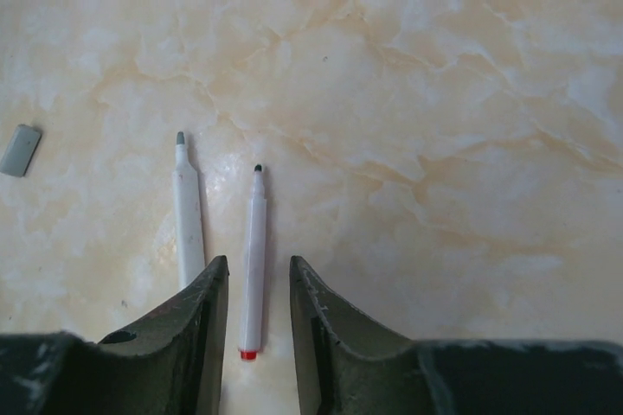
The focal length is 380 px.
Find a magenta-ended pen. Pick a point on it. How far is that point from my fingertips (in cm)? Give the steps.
Where the fingertips would meet: pixel (260, 261), depth ≈ 14.9 cm
Magenta-ended pen: pixel (250, 319), depth ≈ 16.9 cm
Ahead = object depth - fingertip depth = 16.9 - 14.9 = 2.0 cm
Right of the fingertips ≈ -0.5 cm
Down from the fingertips ≈ 2.9 cm
Total distance = sqrt(ahead^2 + right^2 + down^2) = sqrt(2.0^2 + (-0.5)^2 + 2.9^2) = 3.6 cm
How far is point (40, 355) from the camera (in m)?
0.033
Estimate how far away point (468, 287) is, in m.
0.142
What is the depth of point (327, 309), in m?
0.090
